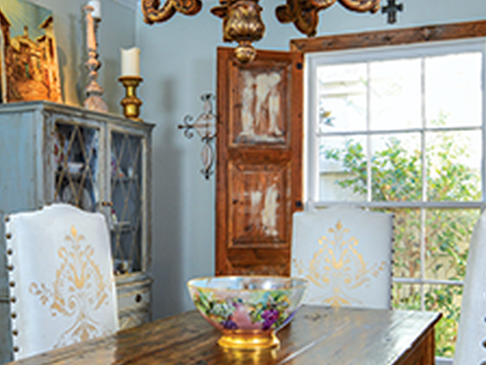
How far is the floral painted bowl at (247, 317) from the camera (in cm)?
176.7
